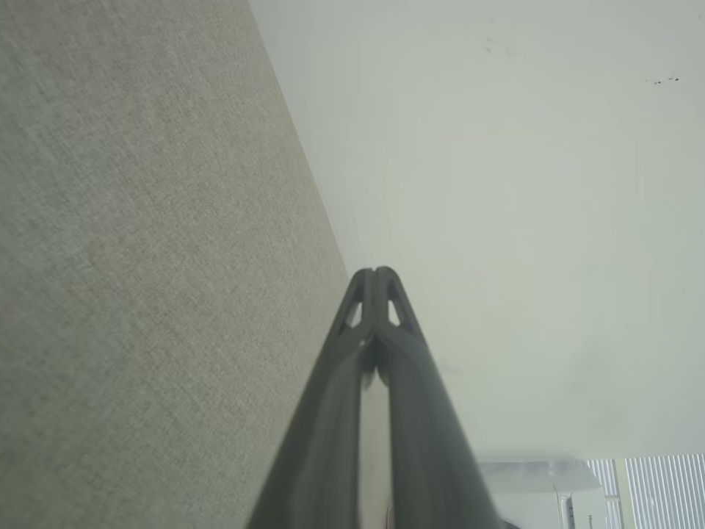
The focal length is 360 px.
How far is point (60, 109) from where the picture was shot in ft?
0.507

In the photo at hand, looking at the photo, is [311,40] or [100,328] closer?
[100,328]

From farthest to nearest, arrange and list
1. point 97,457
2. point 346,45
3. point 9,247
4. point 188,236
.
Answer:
point 346,45 > point 188,236 > point 97,457 > point 9,247

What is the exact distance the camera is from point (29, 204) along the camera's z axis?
14.1cm

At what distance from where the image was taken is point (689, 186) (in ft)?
1.862

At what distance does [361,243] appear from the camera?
2.412ft

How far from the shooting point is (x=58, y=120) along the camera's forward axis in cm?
15.3

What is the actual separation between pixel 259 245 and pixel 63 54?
15.7 cm

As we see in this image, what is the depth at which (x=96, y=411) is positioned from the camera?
15.9 cm

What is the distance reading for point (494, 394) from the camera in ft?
3.219

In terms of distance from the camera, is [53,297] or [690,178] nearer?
[53,297]

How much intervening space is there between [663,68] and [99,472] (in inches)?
29.65

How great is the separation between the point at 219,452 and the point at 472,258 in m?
0.608

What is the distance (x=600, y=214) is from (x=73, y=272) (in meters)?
0.748

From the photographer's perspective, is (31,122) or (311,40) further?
(311,40)

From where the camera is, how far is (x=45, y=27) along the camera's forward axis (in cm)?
15.1

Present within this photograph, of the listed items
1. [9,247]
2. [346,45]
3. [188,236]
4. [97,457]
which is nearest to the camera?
[9,247]

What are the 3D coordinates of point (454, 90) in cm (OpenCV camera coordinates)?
(15.7, -27.1, 53.8)

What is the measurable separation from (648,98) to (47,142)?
2.328ft

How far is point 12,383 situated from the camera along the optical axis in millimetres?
132

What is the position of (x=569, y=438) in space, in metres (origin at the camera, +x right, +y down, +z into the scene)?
(0.674, 0.547, 1.066)

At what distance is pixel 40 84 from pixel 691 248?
938mm

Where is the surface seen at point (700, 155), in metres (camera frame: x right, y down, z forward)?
(0.590, -0.186, 0.534)
